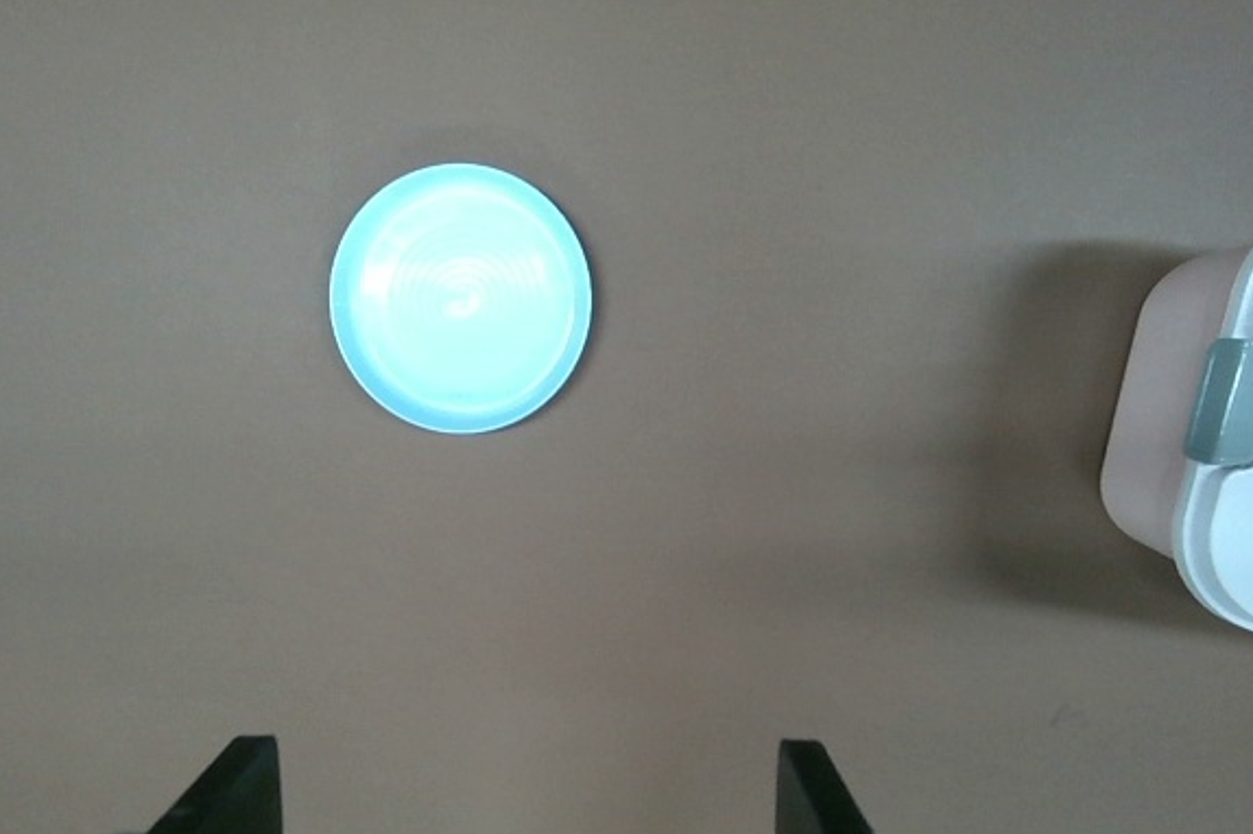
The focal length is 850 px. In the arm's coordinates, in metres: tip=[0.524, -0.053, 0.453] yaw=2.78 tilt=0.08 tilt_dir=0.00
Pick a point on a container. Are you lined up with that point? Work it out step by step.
Container: at (1188, 468)
Going straight down, the gripper lands at: (613, 480)
Gap right in the image ~ 0.312 m
Gap up in the image ~ 0.023 m
Image right, in the arm's axes = (cos(yaw), sin(yaw)) = (cos(2.78), sin(2.78)) = (-0.935, 0.354)
Image up, in the arm's axes = (-sin(yaw), cos(yaw)) = (-0.354, -0.935)
Move = gap right * image right + gap up * image up = 0.312 * (-0.935, 0.354) + 0.023 * (-0.354, -0.935) = (-0.300, 0.089) m
New position = tip + move = (0.524, -0.053) + (-0.300, 0.089) = (0.224, 0.036) m
Length of the move = sqrt((-0.300)**2 + 0.089**2) = 0.313 m
Lined up (within 0.02 m)? 0.313 >= 0.02, so no
